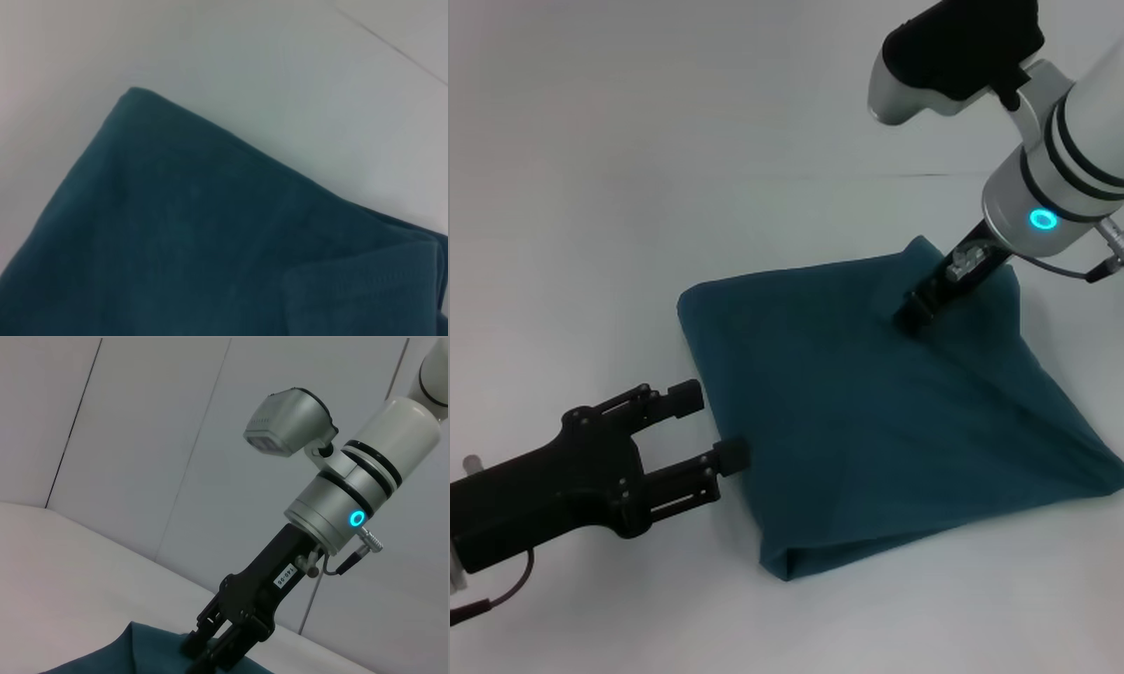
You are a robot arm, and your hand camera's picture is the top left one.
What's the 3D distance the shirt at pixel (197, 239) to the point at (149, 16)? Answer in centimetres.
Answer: about 19.9 centimetres
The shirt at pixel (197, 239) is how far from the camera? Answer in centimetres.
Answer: about 22.8 centimetres
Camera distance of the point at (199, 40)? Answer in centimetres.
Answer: about 33.3 centimetres
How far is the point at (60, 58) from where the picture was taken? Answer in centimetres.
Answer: about 31.7 centimetres
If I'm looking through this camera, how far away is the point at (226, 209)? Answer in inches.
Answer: about 9.2 inches
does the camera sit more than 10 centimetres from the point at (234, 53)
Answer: yes
